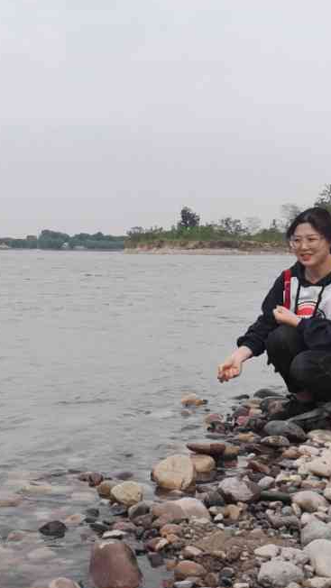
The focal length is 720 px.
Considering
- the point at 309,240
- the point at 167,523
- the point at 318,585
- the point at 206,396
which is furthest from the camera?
the point at 206,396

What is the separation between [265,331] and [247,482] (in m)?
2.20

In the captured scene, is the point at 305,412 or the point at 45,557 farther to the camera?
the point at 305,412

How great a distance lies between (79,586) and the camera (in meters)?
3.16

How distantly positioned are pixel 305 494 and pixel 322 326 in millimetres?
2147

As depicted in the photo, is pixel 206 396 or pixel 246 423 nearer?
pixel 246 423

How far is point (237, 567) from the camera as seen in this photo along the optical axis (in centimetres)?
334

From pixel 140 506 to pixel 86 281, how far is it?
30574 mm

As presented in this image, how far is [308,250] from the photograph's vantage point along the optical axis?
578 centimetres

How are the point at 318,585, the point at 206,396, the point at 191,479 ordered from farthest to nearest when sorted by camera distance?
the point at 206,396 > the point at 191,479 > the point at 318,585

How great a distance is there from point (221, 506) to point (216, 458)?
1139 mm

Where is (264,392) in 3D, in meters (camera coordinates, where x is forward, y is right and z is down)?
(8.12, 1.13, 1.13)

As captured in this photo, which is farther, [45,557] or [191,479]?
[191,479]

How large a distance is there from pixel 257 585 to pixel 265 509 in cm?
101

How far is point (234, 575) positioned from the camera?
3.25 meters

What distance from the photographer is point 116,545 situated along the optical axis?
341 centimetres

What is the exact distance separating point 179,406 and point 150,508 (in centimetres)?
337

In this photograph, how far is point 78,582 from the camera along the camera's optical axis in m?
3.28

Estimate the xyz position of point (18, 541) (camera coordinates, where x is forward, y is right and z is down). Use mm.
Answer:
(3715, -781, 1319)

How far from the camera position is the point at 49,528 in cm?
387

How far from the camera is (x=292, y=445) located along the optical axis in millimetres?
5576

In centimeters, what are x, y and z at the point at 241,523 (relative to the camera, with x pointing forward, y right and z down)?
(392, 42, 128)

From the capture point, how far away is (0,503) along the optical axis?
170 inches
